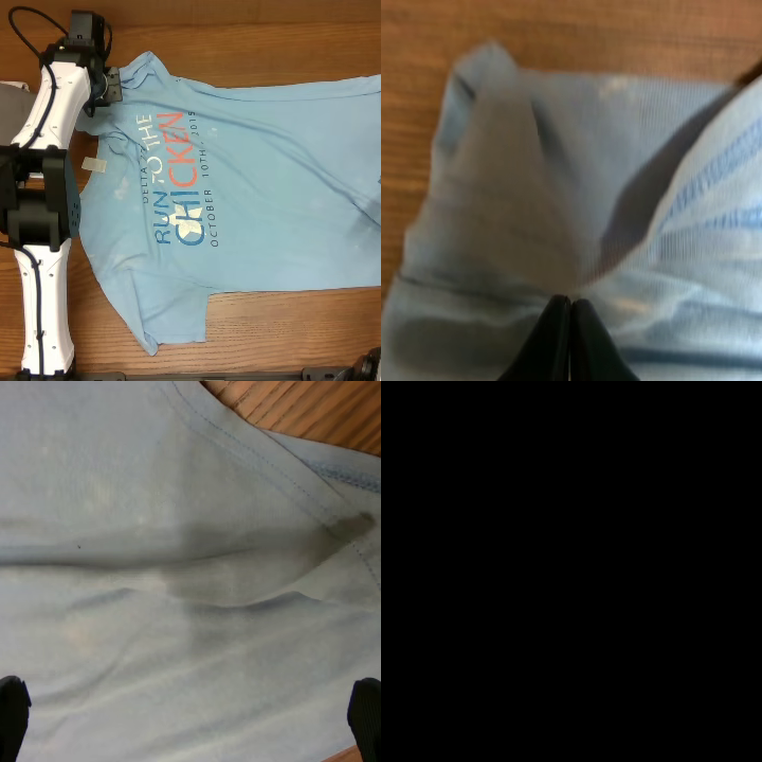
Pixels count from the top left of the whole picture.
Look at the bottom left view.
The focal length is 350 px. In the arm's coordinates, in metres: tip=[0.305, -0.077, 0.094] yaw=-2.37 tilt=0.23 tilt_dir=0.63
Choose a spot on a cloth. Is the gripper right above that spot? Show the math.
Cloth: pixel (118, 539)
Going straight down, the gripper lands at: (231, 564)
Offset right in the image ≈ -0.066 m
Offset up in the image ≈ 0.008 m
Image right, in the arm's axes = (cos(yaw), sin(yaw)) = (cos(-2.37), sin(-2.37)) = (-0.717, -0.697)
Image up, in the arm's axes = (-sin(yaw), cos(yaw)) = (0.697, -0.717)
Move = offset right × image right + offset up × image up = -0.066 × (-0.717, -0.697) + 0.008 × (0.697, -0.717) = (0.053, 0.040) m
Goal = tip + move = (0.305, -0.077) + (0.053, 0.040) = (0.358, -0.037) m
Distance to move = √(0.053² + 0.040²) = 0.066 m
Lined up (within 0.02 m)? 0.066 ≥ 0.02, so no
